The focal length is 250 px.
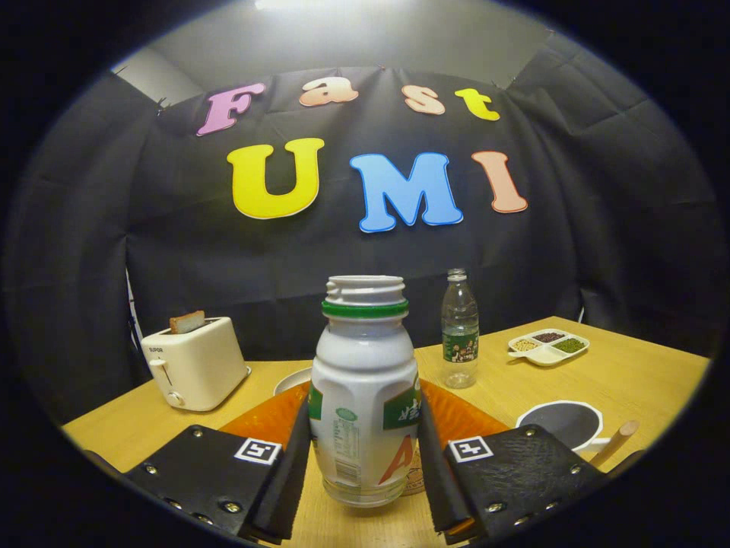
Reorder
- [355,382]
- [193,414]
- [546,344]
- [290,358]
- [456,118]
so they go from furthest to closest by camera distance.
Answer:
1. [456,118]
2. [290,358]
3. [546,344]
4. [193,414]
5. [355,382]

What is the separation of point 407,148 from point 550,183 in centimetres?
63.4

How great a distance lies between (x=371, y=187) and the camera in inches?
30.35

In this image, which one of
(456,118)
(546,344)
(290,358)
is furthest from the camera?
(456,118)

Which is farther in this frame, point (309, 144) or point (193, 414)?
point (309, 144)

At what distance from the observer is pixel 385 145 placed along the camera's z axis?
2.573 ft

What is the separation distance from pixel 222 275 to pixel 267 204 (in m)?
0.287

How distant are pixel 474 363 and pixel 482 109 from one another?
1.218 m

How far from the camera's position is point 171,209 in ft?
2.092

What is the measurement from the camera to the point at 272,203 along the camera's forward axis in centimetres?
72.0

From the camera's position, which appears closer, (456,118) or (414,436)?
(414,436)

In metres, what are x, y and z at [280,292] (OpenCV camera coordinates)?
(-0.249, 0.062, 0.709)

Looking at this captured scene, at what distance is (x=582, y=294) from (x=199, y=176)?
61.43 inches

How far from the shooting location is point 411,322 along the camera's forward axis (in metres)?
0.759

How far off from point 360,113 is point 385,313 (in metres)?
1.006

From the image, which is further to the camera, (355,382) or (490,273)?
(490,273)

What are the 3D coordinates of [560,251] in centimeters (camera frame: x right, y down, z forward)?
(80.3, -11.6, 79.2)

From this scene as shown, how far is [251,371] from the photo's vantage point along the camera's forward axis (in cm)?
50.5

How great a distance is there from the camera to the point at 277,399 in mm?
106

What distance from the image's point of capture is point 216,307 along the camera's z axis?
666mm

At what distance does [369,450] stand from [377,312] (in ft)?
0.235

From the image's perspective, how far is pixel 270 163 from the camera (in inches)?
28.41

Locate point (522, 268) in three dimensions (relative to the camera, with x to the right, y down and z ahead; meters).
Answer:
(0.597, -0.031, 0.813)
